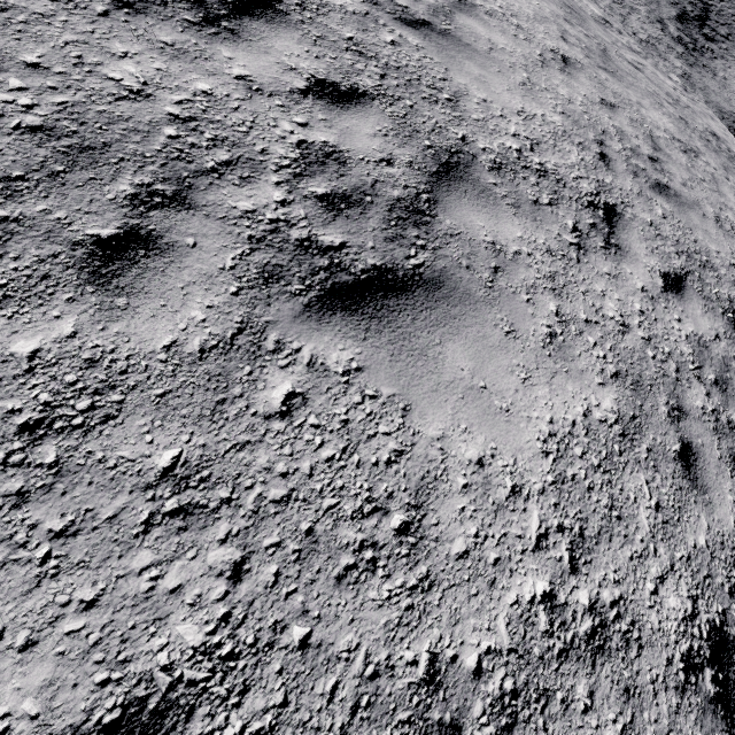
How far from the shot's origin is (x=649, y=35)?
3941cm

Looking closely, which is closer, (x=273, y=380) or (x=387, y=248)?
(x=273, y=380)

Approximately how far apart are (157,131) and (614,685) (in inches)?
157

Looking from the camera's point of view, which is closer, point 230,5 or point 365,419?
point 365,419

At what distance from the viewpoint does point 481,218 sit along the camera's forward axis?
3168 mm

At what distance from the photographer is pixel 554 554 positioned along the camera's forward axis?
2.08 meters

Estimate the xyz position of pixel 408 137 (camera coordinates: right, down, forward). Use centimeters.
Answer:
(36, -202, 322)

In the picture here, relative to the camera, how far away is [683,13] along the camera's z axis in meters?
52.2

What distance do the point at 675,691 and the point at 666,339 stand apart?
284 centimetres

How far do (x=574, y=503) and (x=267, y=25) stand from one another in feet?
14.2

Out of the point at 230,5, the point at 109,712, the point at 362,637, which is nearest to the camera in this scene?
the point at 109,712

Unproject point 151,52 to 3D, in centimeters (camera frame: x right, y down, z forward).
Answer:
(-144, -210, 244)

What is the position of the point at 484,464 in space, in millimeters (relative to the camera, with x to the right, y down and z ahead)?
(681, 567, 2148)

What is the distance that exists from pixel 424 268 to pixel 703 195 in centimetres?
708

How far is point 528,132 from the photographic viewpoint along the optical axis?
4242 mm

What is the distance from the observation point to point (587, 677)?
73.2 inches

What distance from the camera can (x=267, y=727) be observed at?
4.36ft

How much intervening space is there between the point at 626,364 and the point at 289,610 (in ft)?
10.3

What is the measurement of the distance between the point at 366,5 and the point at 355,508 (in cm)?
510

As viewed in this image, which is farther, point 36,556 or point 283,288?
point 283,288

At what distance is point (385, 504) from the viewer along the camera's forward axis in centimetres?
183

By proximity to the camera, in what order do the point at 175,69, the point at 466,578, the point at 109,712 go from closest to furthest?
the point at 109,712 → the point at 466,578 → the point at 175,69

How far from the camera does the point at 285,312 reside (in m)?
2.05
